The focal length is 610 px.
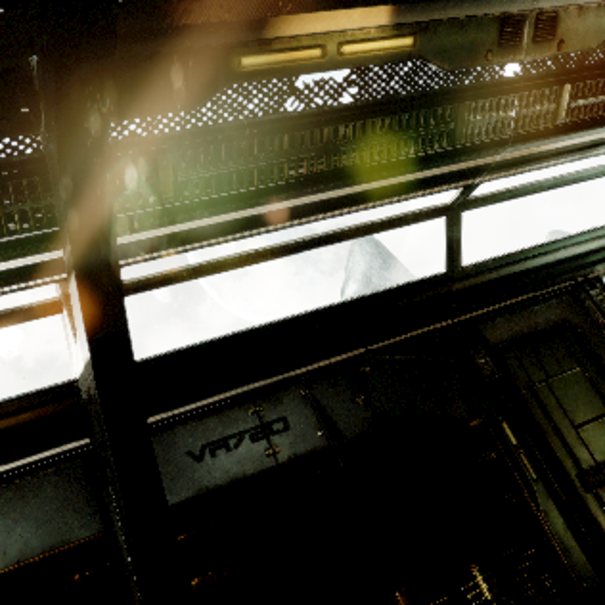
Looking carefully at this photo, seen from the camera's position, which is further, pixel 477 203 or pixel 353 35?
pixel 477 203

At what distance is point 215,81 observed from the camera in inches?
147

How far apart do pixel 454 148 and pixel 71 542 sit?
14.0 ft

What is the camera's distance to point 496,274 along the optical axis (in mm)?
6724

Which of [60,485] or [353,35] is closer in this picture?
[353,35]

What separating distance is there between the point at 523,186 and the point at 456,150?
170 cm

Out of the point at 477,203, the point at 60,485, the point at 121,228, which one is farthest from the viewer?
the point at 477,203

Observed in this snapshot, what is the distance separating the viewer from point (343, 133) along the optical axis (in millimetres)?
4415

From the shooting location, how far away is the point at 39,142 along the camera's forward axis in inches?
134

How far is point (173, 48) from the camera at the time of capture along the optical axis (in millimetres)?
3494

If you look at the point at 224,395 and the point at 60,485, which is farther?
the point at 224,395

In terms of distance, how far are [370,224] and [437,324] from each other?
1455 millimetres

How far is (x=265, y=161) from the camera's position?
419 cm

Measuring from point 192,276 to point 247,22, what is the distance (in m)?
2.10

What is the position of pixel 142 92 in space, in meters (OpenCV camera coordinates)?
(-0.97, -1.28, 3.51)

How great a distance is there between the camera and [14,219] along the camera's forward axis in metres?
3.46

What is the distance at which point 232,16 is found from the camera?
11.6 ft

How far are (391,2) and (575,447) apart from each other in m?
4.60

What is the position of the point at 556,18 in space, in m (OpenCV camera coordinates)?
(1.98, -2.27, 4.97)

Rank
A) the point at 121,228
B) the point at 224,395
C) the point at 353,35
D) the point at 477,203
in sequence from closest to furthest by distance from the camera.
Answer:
1. the point at 121,228
2. the point at 353,35
3. the point at 224,395
4. the point at 477,203

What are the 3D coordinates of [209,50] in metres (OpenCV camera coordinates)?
(-0.57, -1.57, 3.62)

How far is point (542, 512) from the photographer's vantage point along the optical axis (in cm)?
605

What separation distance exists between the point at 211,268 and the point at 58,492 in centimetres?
212
